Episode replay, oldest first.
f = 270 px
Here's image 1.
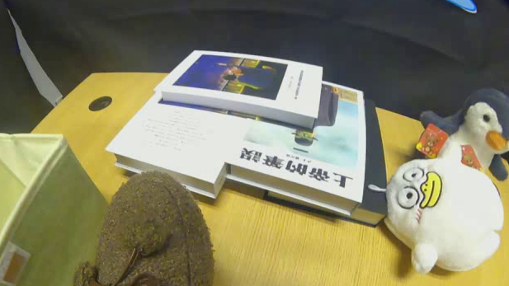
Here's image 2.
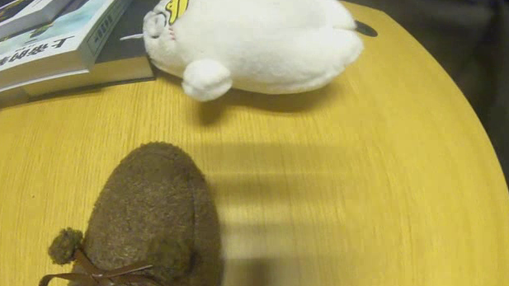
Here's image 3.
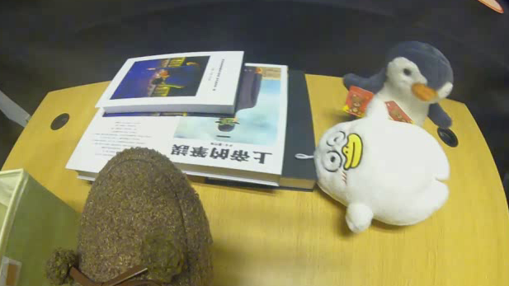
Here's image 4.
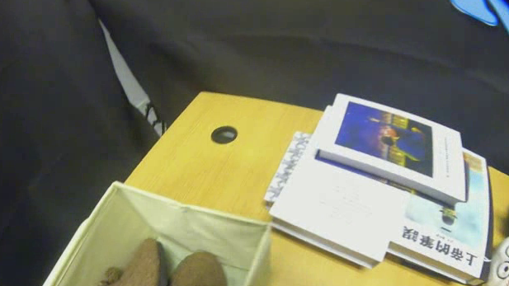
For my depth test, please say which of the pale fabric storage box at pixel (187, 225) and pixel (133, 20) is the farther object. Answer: Pixel (133, 20)
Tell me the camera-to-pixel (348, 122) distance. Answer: 42.4cm
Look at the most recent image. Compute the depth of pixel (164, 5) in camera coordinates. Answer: 58.8cm
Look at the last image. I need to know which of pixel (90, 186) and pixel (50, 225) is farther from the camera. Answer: Pixel (90, 186)
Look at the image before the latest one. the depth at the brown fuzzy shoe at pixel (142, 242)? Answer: 10.0cm
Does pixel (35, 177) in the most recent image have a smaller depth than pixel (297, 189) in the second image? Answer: No
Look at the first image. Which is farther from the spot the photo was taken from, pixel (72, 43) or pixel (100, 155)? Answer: Pixel (72, 43)
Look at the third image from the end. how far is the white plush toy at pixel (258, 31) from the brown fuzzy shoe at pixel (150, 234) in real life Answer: 16.7cm
